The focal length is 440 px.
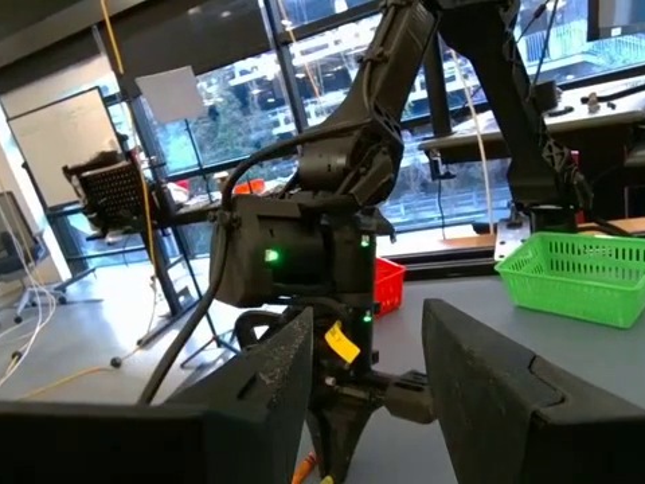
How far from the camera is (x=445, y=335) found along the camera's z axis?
0.086 metres

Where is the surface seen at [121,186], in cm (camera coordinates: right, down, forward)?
(-103.5, -28.7, 221.9)

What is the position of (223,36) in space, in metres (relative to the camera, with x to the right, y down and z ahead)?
(-0.742, -1.535, 3.247)

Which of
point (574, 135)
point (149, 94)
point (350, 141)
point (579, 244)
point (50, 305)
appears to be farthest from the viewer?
point (50, 305)

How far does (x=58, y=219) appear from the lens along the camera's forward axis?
3.804 metres

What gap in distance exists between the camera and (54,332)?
3.320 meters

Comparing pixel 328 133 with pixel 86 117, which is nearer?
pixel 328 133

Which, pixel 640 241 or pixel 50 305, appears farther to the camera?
pixel 50 305

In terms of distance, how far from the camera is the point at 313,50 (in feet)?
10.516

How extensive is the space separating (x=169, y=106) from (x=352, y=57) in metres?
1.440

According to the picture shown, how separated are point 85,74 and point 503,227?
12.427ft

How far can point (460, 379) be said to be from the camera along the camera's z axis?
80 mm

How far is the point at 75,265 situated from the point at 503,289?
417.0cm

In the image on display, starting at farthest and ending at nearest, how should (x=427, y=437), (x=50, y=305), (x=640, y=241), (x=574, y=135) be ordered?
(x=50, y=305) → (x=574, y=135) → (x=640, y=241) → (x=427, y=437)

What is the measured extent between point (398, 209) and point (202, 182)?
1.633m

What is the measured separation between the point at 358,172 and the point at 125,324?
10.539 ft

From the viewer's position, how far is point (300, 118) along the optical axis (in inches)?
133.15

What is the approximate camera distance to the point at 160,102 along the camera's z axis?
3340 mm

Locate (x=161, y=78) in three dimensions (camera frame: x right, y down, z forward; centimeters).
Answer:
(-122.3, -124.0, 328.6)

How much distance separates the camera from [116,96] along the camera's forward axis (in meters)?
3.504

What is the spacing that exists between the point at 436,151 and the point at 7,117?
4.060 meters

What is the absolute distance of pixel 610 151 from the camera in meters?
0.825

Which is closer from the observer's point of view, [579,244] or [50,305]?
[579,244]
